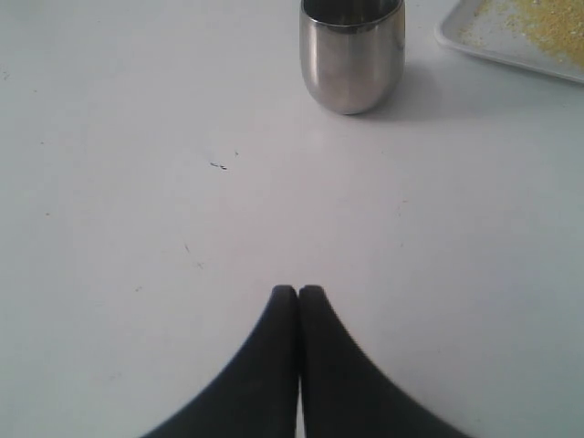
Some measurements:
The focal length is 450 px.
more remote of the spot at (x=421, y=378) and the spot at (x=197, y=227) = The spot at (x=197, y=227)
3D dist the spot at (x=476, y=108) to the spot at (x=421, y=378) = 8.3 inches
depth to the steel cup at (x=353, y=57) = 11.4 inches
the spot at (x=476, y=108) distance from lens = 13.2 inches
the spot at (x=500, y=182) depth = 11.2 inches
the spot at (x=529, y=44) or the spot at (x=403, y=419) nearer camera = The spot at (x=403, y=419)
the spot at (x=498, y=359) depth estimate = 8.3 inches
